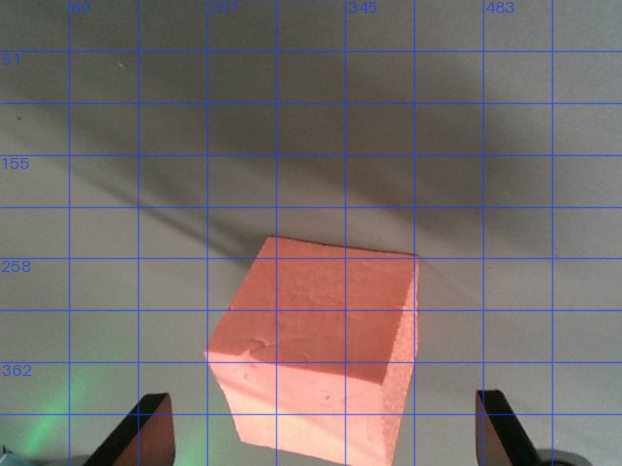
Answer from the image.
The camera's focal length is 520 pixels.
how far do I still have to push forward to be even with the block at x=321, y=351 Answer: 0.8 cm along the approach axis.
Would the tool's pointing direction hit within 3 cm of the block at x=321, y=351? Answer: Yes.
